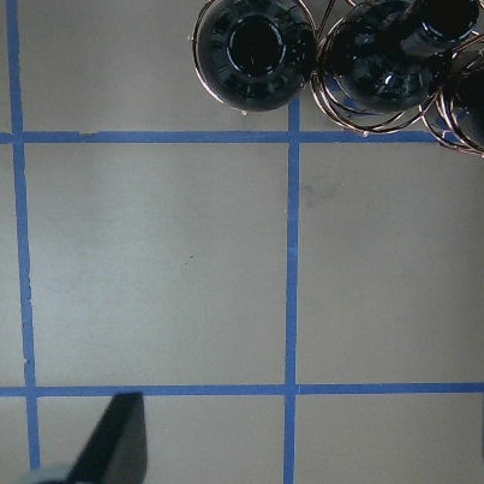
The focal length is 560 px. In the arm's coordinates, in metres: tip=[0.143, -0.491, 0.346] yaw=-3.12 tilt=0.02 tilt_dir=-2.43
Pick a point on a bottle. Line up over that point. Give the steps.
Bottle: pixel (388, 57)
Spot straight below the gripper: (278, 229)
Offset right in the image ≈ 0.056 m
Offset up in the image ≈ 0.121 m
Image right, in the arm's axes = (cos(yaw), sin(yaw)) = (cos(-3.12), sin(-3.12)) = (-1.000, -0.022)
Image up, in the arm's axes = (-sin(yaw), cos(yaw)) = (0.022, -1.000)
Move = offset right × image right + offset up × image up = 0.056 × (-1.000, -0.022) + 0.121 × (0.022, -1.000) = (-0.053, -0.122) m
Goal = tip + move = (0.143, -0.491) + (-0.053, -0.122) = (0.090, -0.613) m
Length of the move = √((-0.053)² + (-0.122)²) = 0.133 m
Lined up before moving (within 0.02 m)? 0.133 ≥ 0.02, so no
